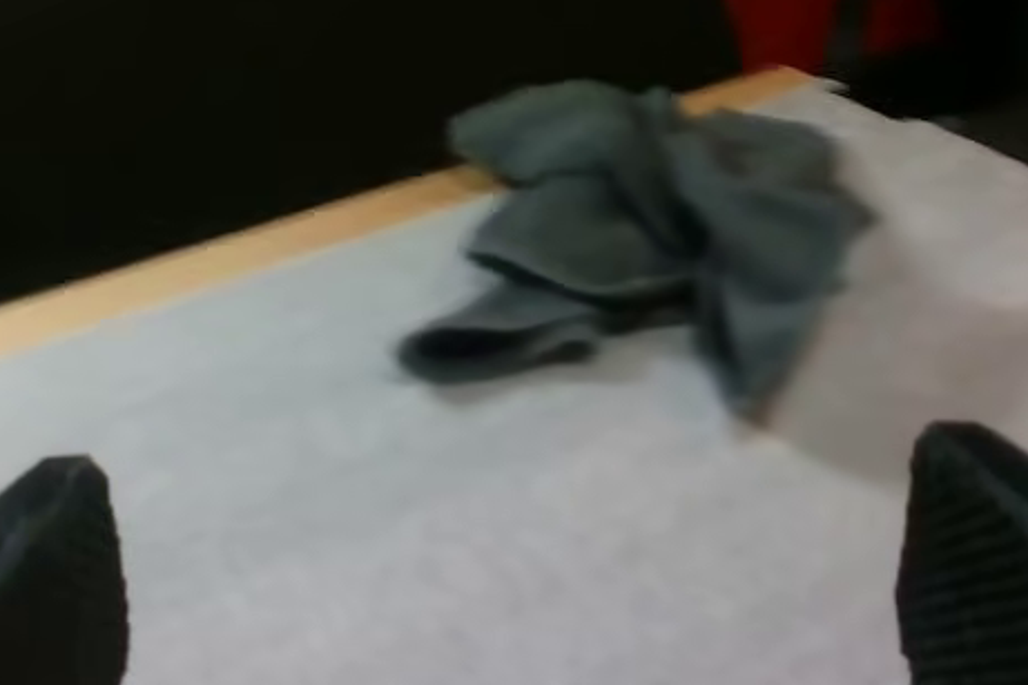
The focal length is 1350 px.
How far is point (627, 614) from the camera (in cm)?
56.8
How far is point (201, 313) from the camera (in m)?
0.797
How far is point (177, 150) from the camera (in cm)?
134.2
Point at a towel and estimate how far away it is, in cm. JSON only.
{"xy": [647, 215], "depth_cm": 79.1}
